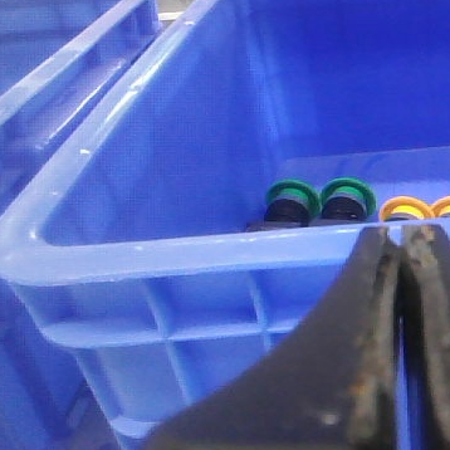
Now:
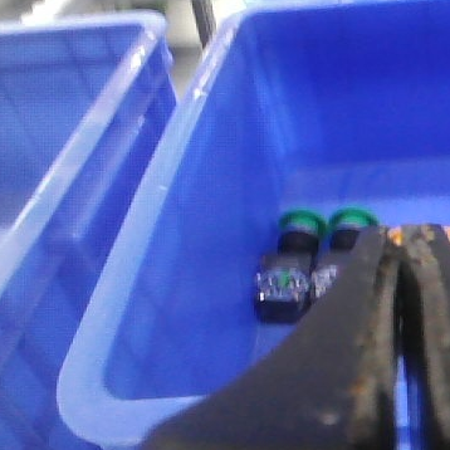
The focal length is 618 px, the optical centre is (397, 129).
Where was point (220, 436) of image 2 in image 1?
on the gripper
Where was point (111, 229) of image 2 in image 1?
hidden
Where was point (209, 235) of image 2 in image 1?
[186, 168]
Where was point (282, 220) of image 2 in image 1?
[270, 192]
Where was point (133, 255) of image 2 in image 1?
[94, 139]
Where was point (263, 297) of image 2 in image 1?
hidden
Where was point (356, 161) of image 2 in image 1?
[352, 147]
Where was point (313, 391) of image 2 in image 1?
on the gripper
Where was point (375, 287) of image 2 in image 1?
on the gripper
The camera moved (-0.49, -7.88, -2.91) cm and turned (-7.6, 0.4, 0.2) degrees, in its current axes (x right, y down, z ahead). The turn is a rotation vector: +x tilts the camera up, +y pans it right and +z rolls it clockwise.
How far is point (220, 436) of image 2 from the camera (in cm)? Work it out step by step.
Same point in image 1: it moves with the camera, so can't triangulate
Depth by eye ≈ 5.2 cm
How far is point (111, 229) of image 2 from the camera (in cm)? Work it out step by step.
Same point in image 1: hidden, so can't triangulate
Depth by eye ≈ 33.4 cm
